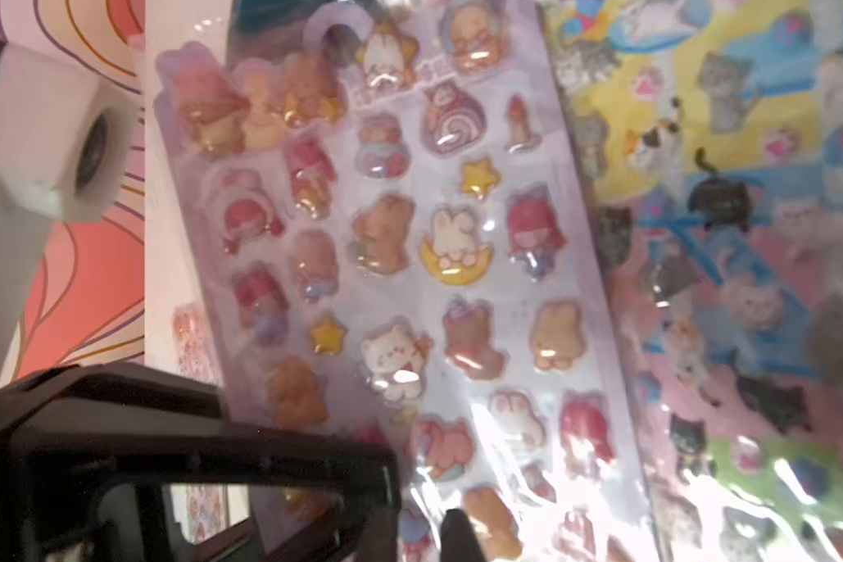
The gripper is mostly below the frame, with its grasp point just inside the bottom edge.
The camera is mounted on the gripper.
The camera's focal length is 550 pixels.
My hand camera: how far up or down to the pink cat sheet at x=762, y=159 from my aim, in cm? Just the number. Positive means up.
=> 5.5
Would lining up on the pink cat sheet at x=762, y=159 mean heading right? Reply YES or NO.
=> YES
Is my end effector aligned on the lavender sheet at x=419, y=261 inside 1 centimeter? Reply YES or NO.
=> NO
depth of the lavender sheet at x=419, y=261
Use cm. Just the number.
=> 13.0
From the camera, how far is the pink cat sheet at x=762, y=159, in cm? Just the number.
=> 9.4
